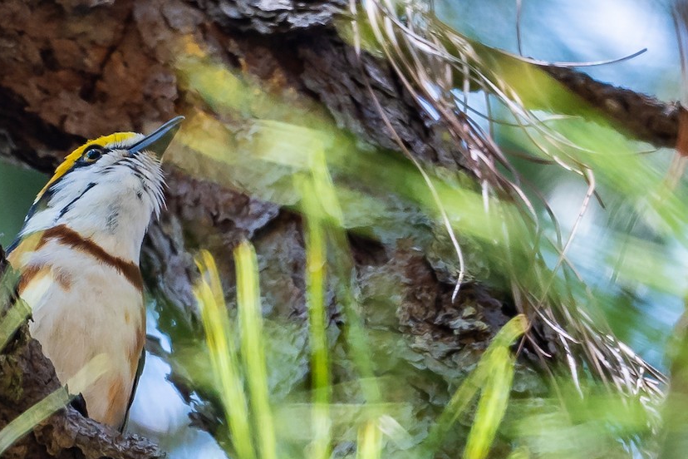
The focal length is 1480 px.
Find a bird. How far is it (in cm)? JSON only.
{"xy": [93, 265], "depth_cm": 47.5}
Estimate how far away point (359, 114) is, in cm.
40.0
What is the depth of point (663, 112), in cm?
36.0
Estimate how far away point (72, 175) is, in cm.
51.2
